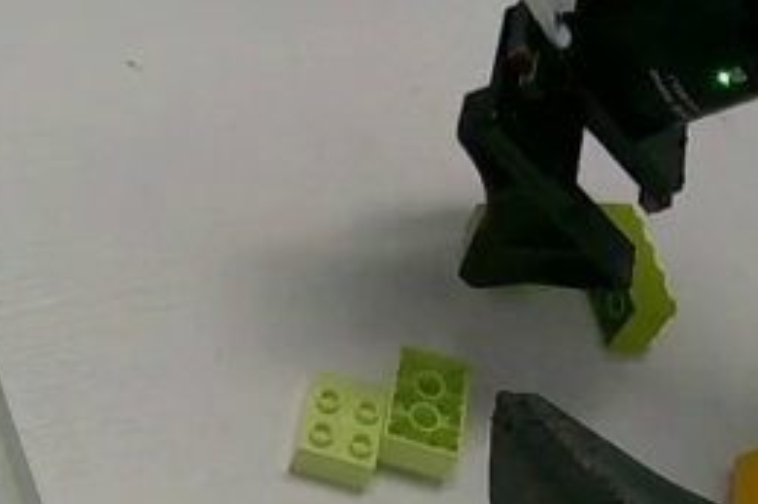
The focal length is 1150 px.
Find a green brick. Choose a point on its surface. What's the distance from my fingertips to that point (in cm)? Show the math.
Where the fingertips would meet: at (196, 417), depth ≈ 14.9 cm
Green brick: at (424, 435), depth ≈ 46.0 cm
Forward = object depth - fingertip depth = 46.0 - 14.9 = 31.1 cm
Right of the fingertips ≈ 8.0 cm
Down from the fingertips ≈ 4.2 cm
Distance = √(forward² + right² + down²) = √(31.1² + 8.0² + 4.2²) = 32.4 cm
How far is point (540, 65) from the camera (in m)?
0.390
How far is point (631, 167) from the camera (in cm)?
41.5
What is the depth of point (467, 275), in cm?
48.3
